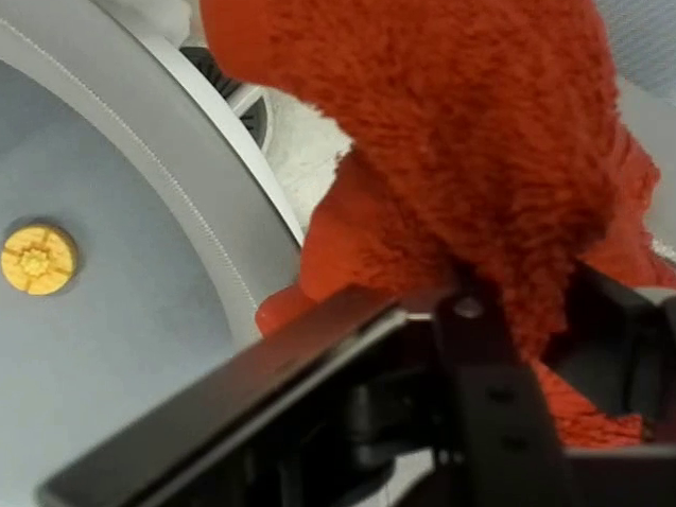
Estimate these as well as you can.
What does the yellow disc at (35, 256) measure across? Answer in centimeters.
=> Somewhere near 7.3 centimeters.
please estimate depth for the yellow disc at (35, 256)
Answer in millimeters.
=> Approximately 780 millimeters.
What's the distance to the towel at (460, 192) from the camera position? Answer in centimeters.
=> It's 15.0 centimeters away.
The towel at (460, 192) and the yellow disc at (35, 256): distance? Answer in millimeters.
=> Close to 723 millimeters.
